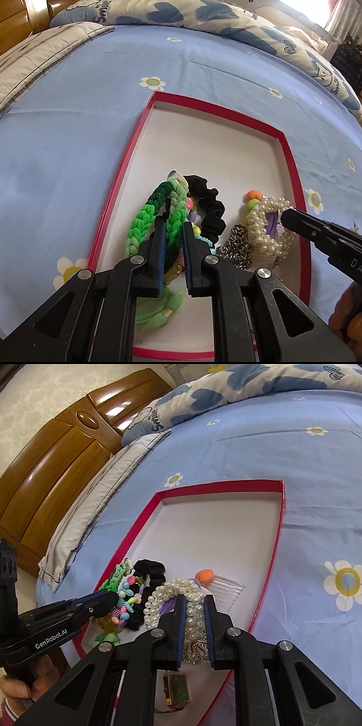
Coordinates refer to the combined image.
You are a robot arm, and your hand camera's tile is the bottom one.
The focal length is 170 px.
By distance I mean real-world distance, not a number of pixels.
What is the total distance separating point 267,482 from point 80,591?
38.0 cm

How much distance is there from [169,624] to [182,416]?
0.826 metres

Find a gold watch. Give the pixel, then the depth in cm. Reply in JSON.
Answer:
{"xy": [177, 690], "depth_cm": 10.1}

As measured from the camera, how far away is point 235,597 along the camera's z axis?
0.142 metres

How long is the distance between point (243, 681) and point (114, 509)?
0.484 m

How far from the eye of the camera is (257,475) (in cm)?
21.7

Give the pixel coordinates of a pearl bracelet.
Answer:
(161,595)

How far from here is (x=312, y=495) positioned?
0.149 metres

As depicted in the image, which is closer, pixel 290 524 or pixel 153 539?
pixel 290 524

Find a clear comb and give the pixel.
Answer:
[225, 590]

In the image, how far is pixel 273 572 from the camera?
0.443ft

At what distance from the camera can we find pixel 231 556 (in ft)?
0.555

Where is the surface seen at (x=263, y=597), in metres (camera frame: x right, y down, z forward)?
(0.060, 0.038, 0.112)

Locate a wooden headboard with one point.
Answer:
(50, 475)

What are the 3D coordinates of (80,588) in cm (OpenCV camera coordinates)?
(-22.0, 9.0, 31.7)

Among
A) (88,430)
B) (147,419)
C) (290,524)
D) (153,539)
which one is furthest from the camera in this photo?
(88,430)

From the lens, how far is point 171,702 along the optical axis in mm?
89

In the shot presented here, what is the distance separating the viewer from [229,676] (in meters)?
0.086

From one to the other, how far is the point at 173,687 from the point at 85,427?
46.61 inches

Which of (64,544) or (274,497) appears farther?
(64,544)

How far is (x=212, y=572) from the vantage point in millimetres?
163
